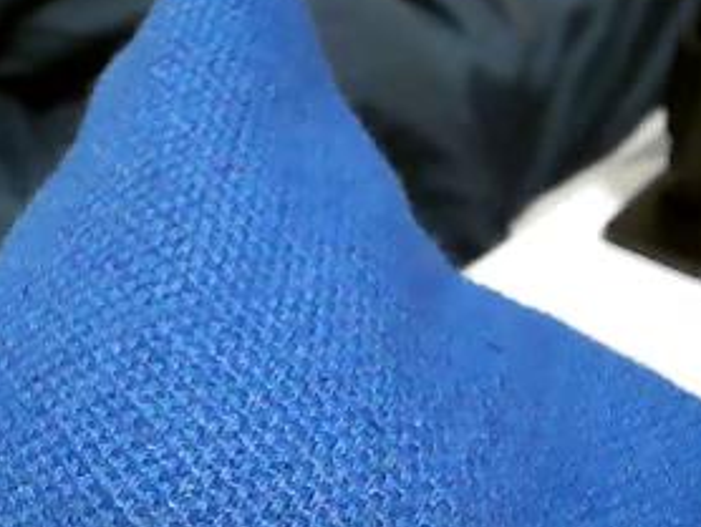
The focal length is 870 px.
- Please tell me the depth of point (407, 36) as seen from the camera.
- Around 0.445 m.
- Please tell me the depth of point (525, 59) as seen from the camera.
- Around 0.506 m.
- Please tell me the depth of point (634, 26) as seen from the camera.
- Around 0.547 m.
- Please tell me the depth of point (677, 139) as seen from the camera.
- Around 0.274 m.
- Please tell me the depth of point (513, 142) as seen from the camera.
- Around 0.514 m.
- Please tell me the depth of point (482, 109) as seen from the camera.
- Around 0.483 m.
